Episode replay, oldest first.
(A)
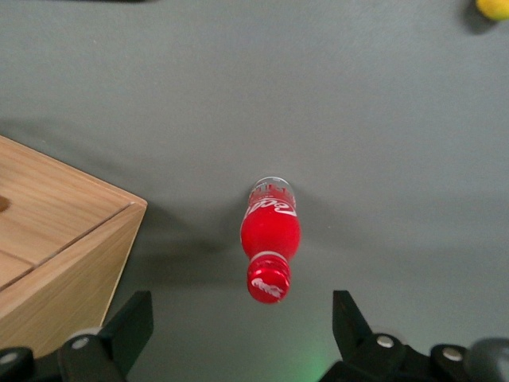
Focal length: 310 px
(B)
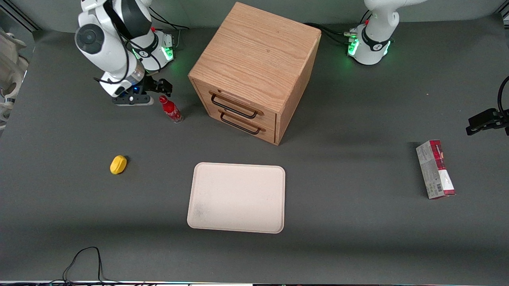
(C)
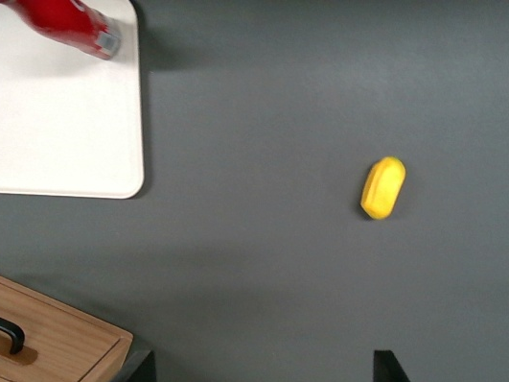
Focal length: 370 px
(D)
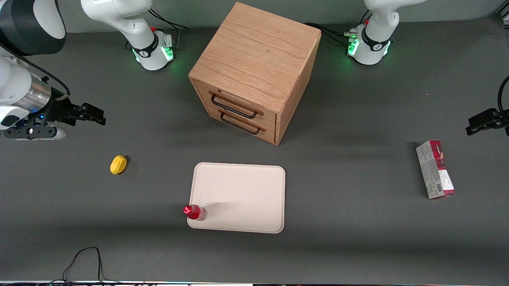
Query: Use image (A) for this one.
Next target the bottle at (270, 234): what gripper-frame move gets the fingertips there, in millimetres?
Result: The arm brings its fingertips to the bottle at (270, 234) by translating the gripper 19 millimetres right, 10 millimetres up and 80 millimetres forward.
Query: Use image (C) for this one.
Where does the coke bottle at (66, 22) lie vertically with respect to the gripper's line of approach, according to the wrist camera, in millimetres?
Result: The TCP, moving up or down in the tool frame to center on the coke bottle at (66, 22), needs to go 238 millimetres up.
